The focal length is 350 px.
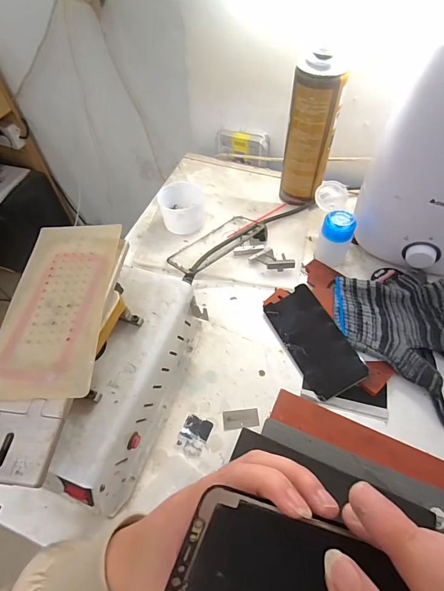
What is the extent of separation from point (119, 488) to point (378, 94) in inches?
23.19

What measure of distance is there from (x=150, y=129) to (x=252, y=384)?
2.384 feet

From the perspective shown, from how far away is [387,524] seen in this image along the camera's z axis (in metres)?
0.14

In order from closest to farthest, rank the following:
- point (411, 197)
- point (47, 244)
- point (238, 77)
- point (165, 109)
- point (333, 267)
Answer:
point (47, 244) < point (411, 197) < point (333, 267) < point (238, 77) < point (165, 109)

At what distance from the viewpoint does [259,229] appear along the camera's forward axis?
1.639 ft

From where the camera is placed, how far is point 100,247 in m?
0.32

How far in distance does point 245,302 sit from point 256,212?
168mm

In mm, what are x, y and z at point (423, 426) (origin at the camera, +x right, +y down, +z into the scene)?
(214, 139, 368)

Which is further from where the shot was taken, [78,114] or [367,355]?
[78,114]

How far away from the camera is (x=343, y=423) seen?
368 millimetres

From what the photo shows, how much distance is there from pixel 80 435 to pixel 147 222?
343 mm

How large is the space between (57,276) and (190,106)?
457 millimetres

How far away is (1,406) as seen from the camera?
9.49 inches

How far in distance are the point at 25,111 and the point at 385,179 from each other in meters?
1.05

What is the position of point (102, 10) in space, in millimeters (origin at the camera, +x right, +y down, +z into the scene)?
(-235, -560, 681)

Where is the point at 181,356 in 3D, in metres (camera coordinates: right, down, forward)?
(-0.049, 0.074, 0.420)

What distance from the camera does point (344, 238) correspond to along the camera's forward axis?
450mm

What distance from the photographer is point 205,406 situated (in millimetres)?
386

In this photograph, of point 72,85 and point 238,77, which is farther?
point 72,85

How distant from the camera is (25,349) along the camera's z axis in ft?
0.87

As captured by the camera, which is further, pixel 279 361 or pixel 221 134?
pixel 221 134

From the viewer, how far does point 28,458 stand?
222 mm

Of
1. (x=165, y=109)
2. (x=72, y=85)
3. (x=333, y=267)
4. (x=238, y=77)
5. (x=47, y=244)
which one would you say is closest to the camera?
(x=47, y=244)
